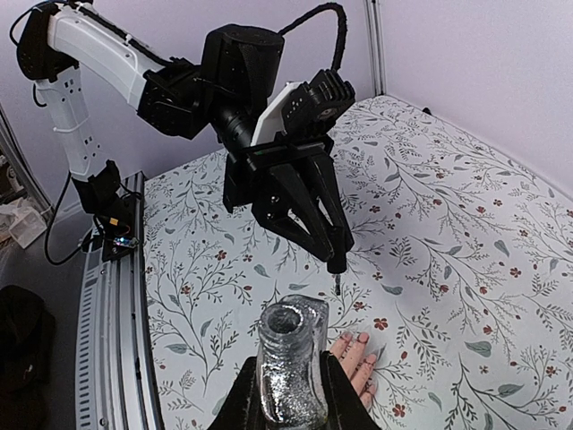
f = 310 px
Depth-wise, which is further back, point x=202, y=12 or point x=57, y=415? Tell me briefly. Point x=202, y=12 sits farther back.
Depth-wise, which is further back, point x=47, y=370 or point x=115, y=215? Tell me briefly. Point x=115, y=215 sits farther back.
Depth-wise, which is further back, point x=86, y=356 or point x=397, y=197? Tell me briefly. Point x=397, y=197 sits farther back.
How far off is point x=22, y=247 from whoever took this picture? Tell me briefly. Somewhere near 0.592 m.
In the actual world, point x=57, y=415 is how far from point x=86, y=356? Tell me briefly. Straight line: 0.103 m.
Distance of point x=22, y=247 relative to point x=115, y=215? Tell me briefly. They're about 0.389 m apart.
